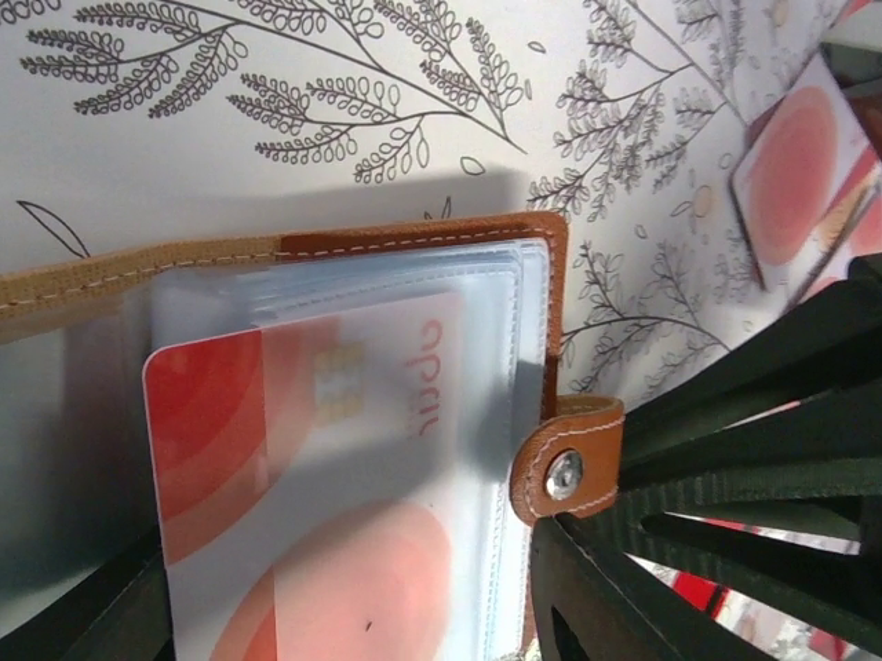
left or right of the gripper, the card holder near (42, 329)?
Left for the card holder near (42, 329).
